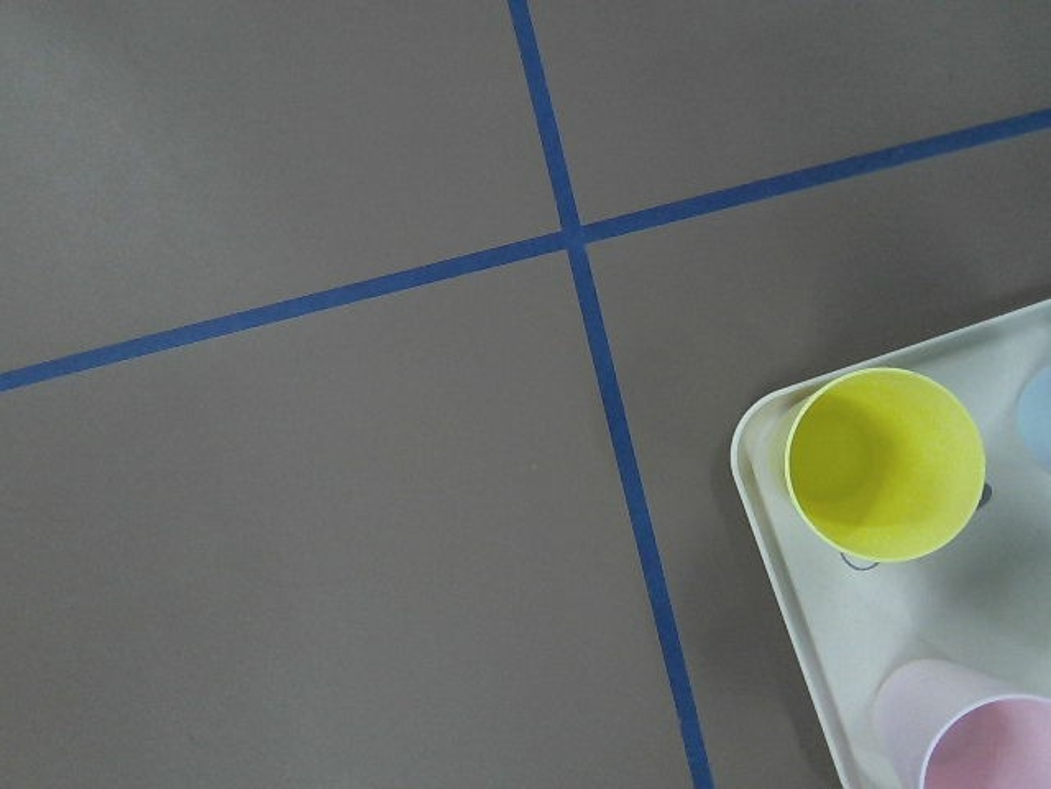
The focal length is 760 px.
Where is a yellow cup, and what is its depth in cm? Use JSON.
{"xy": [884, 456], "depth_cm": 37.2}
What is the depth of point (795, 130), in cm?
39.4
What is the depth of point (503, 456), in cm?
40.1
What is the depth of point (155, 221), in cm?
42.3
